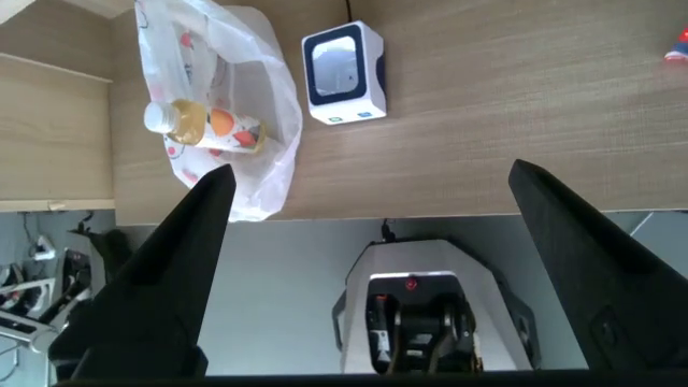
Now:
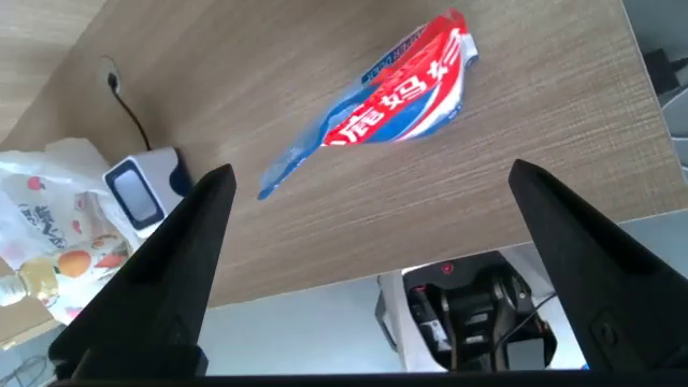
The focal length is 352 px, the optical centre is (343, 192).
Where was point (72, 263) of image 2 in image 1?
[220, 120]
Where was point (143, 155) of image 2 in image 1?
[365, 27]
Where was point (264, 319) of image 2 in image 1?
[270, 292]
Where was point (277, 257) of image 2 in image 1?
[476, 168]
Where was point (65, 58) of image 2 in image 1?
out of view
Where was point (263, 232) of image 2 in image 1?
[468, 140]
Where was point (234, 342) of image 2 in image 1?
[226, 307]
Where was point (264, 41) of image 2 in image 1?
out of view
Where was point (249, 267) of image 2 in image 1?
[430, 174]
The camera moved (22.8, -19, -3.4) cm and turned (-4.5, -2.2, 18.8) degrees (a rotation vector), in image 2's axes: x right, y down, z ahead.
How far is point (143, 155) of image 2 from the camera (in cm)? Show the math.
Match in image 1: (365, 27)
Lens distortion: small
Without the rotation = (365, 27) rotated by (4.5, 2.2, -18.8) degrees = (318, -8)
Parallax in x = 318 - 143 = 175 px
Pixels from centre = 318 - 343 = -25 px
Depth = (focal length × move right - pixels from centre × move ahead) / parallax = (352 × 22.8 - (-25) × (-3.4)) / 175 = (8025.6 - 85) / 175 = 7940.6 / 175 = 45.4 cm
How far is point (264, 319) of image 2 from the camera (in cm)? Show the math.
Match in image 1: (270, 292)
Lens distortion: small
Without the rotation = (270, 292) rotated by (4.5, 2.2, -18.8) degrees = (316, 278)
Parallax in x = 316 - 264 = 52 px
Pixels from centre = 316 - 343 = -27 px
Depth = (focal length × move right - pixels from centre × move ahead) / parallax = (352 × 22.8 - (-27) × (-3.4)) / 52 = (8025.6 - 91.8) / 52 = 7933.8 / 52 = 152.6 cm
